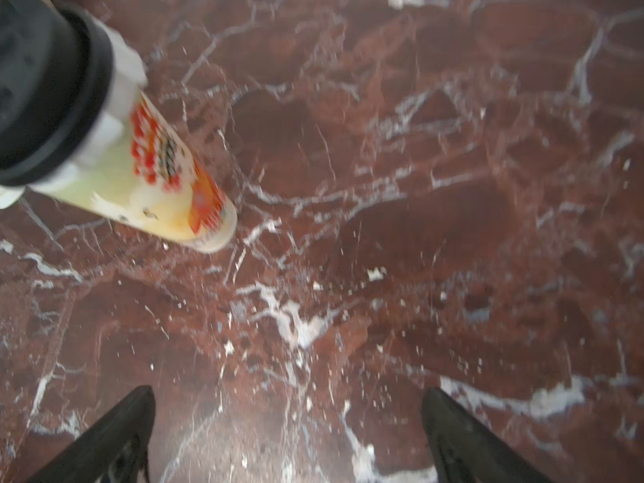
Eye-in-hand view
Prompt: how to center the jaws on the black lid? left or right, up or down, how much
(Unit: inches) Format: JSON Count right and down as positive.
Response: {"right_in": -4, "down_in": -4}

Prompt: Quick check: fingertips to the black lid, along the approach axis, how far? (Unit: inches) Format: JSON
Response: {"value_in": 3}

